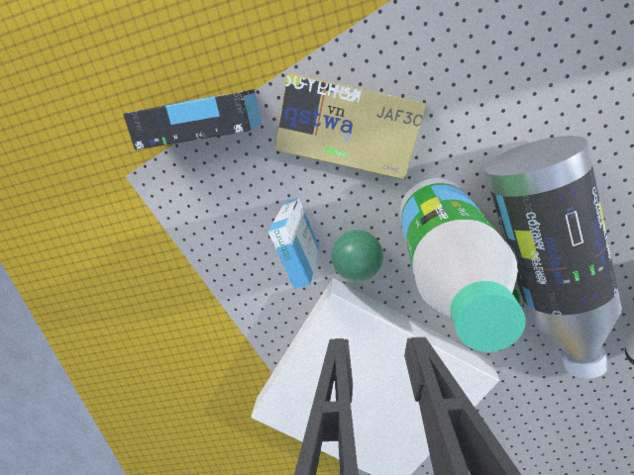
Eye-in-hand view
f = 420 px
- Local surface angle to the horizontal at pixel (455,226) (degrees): 89
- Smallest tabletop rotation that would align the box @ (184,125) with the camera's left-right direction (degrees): 10
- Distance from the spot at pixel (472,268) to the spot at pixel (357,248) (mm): 117
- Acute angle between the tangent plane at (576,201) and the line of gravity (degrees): 74
